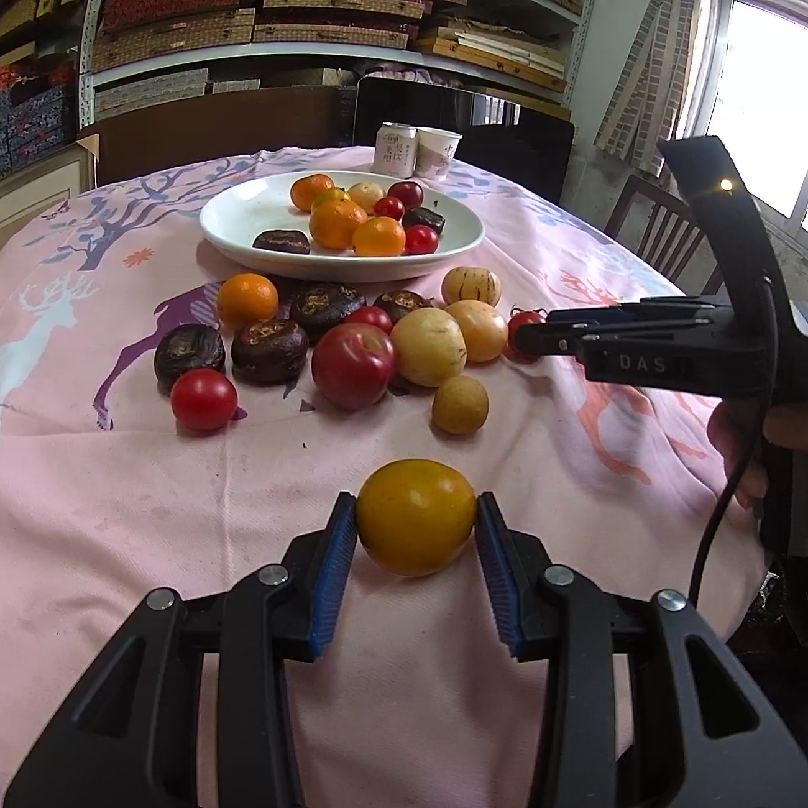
greater camera distance (the white plate, the small brown-yellow fruit at x=459, y=411) ... the white plate
the small brown-yellow fruit at x=459, y=411 width (real) ... 1.0 in
the small red tomato at x=204, y=396 range from camera ... 5.8 in
